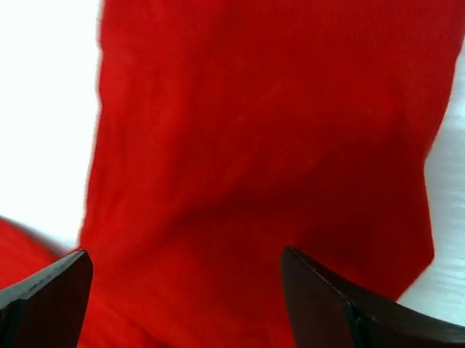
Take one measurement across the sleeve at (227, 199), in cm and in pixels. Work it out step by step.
Physical size ≈ 16.0 cm
Edge pixels: (88, 184), (429, 221)
Size in pixels = √((429 − 88)² + (221 − 184)²) = 343 px
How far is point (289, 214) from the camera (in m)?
0.15
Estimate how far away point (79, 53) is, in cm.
18.9
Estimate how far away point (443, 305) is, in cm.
14.4
